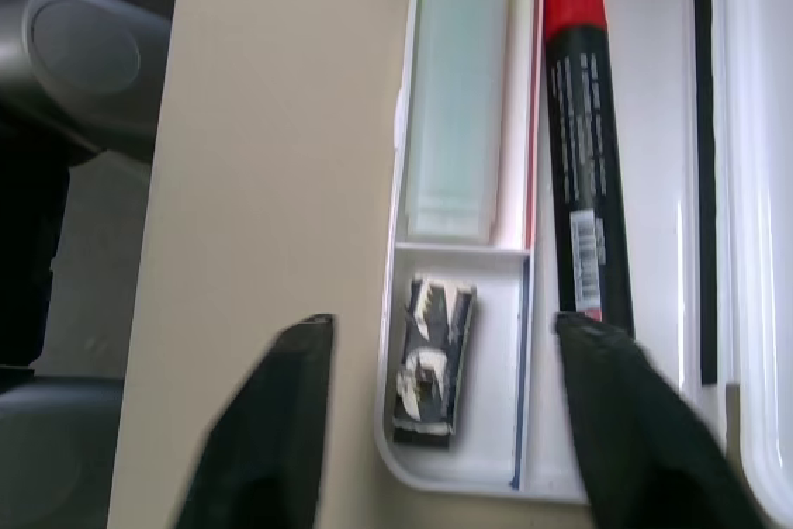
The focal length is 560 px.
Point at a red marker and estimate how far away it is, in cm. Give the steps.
Location: (589, 224)
Edge pixels: (551, 152), (616, 147)
Size in pixels = √((616 − 551)² + (152 − 147)²) = 65 px
True size ≈ 1.7 cm
Distance = focal length × true size / size in pixels = 560 × 1.7 / 65 = 14.6 cm
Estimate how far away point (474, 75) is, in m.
0.165
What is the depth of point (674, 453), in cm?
7.9
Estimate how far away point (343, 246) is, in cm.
16.3
